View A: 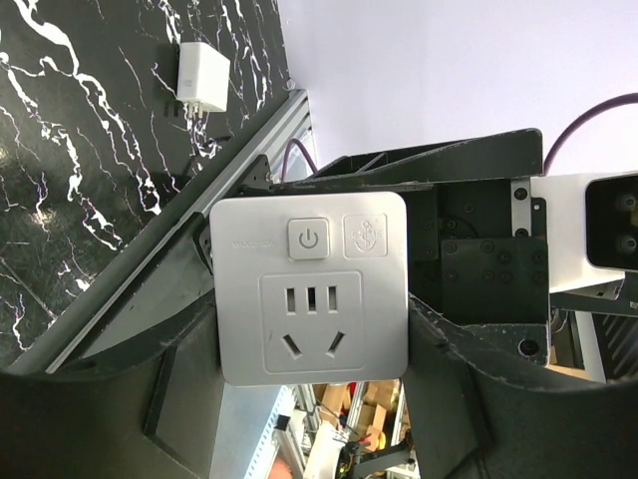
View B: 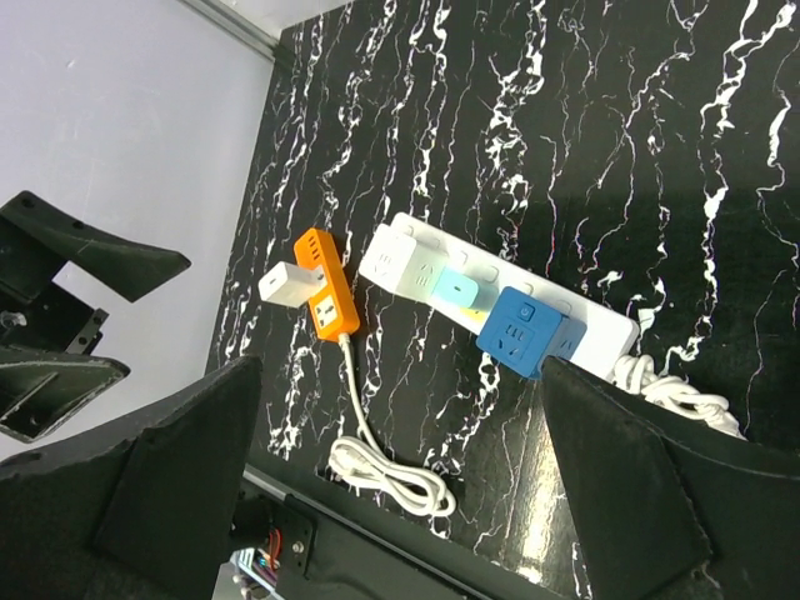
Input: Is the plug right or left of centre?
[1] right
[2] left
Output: 1
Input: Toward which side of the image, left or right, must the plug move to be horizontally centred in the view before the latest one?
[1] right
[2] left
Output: 1
